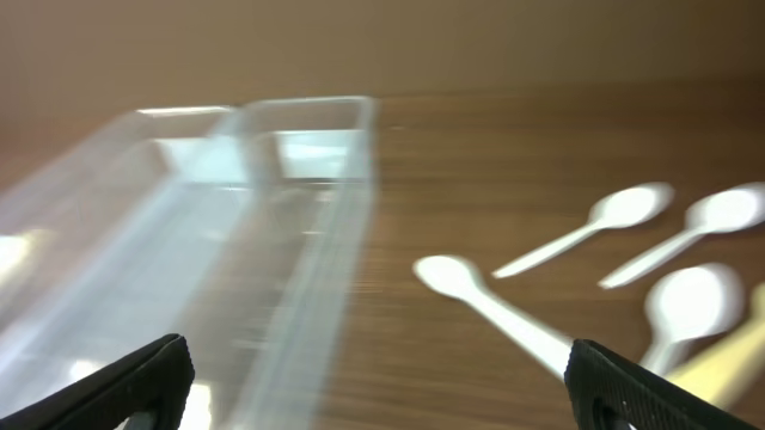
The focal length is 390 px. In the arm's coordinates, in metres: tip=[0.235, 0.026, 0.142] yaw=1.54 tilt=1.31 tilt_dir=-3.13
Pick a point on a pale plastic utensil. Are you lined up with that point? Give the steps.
Pale plastic utensil: pixel (634, 204)
Spot straight below the gripper: below the image
Offset right in the image: about 0.207 m
Offset up in the image: about 0.221 m
Image right, in the arm's axes = (cos(yaw), sin(yaw)) = (cos(1.54), sin(1.54)) = (0.031, 1.000)
Image up, in the arm's axes = (-sin(yaw), cos(yaw)) = (-1.000, 0.031)
Move = offset right * image right + offset up * image up = 0.207 * (0.031, 1.000) + 0.221 * (-1.000, 0.031) = (-0.215, 0.214) m
Target = tip + move = (0.235, 0.026) + (-0.215, 0.214) = (0.020, 0.240) m
Length of the move = sqrt((-0.215)^2 + 0.214^2) = 0.303 m
Lined up (within 0.02 m)? 0.303 >= 0.02, so no
